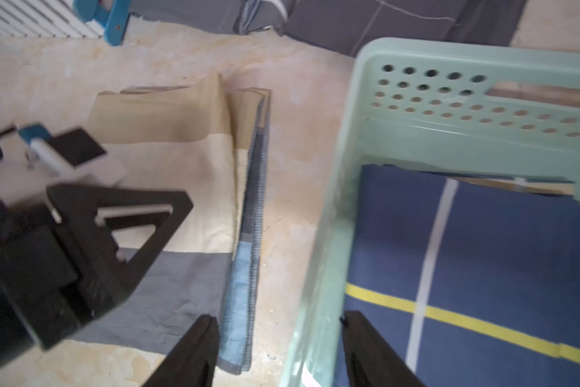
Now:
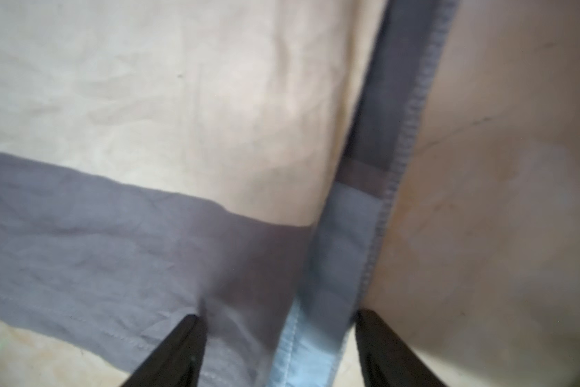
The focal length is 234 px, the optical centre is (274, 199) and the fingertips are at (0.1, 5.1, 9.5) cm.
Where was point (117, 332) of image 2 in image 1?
[150, 327]
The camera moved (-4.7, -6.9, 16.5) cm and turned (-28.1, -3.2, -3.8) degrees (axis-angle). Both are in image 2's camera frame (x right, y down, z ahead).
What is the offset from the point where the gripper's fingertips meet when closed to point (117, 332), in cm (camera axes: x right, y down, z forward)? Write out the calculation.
Match in image 1: (150, 327)
Lens distortion: small
With the camera's turn undone = (150, 327) rotated by (28.1, 3.2, 3.8) degrees = (176, 193)
Parallax in y = 193 - 332 = -139 px
Pixels from centre = 193 - 199 = -6 px
Depth = (focal length * move down - pixels from centre * move ahead) / parallax = (234 * (-6.9) - (-6) * 16.5) / (-139) = (-1614.6 - (-99)) / (-139) = -1515.6 / (-139) = 10.9 cm
Right of the camera ≈ -7.3 cm
Down from the camera ≈ 5.8 cm
From the fingertips = (right, down, depth) - fingertips = (-7.3, 5.8, 10.9) - (0.1, 5.1, 9.5) = (-7.4, 0.7, 1.4) cm
Between the fingers? no
